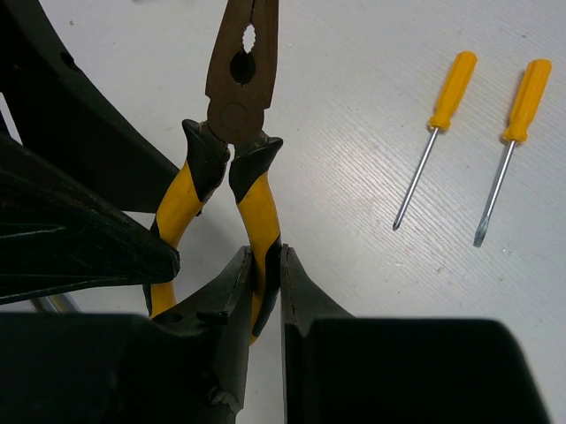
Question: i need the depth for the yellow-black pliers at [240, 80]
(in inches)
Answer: roughly 4.3 in

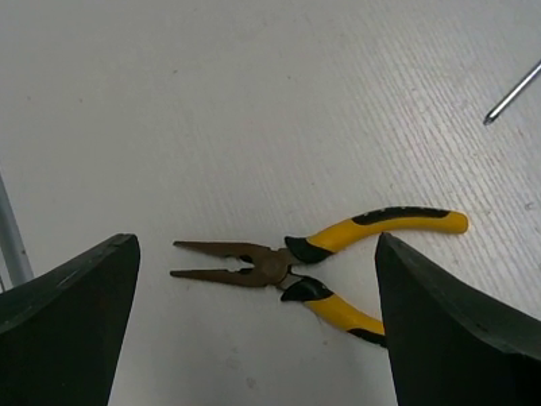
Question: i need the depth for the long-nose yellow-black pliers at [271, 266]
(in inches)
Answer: roughly 11.6 in

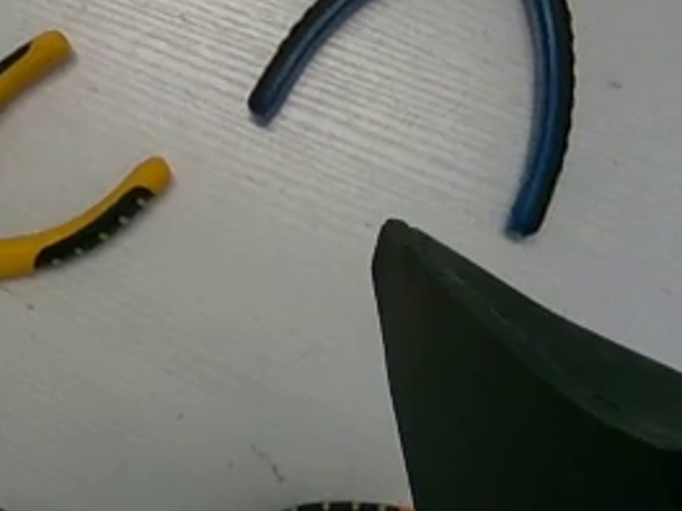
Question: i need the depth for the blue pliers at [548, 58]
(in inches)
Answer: roughly 14.1 in

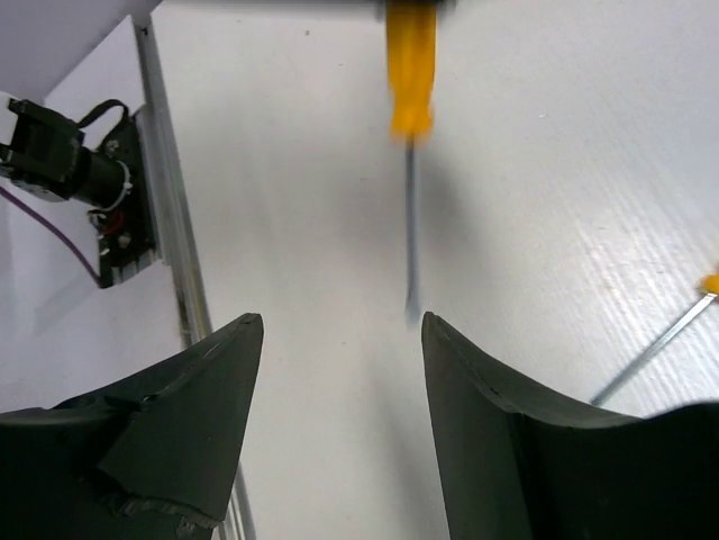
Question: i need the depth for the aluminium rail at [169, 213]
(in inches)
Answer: roughly 20.3 in

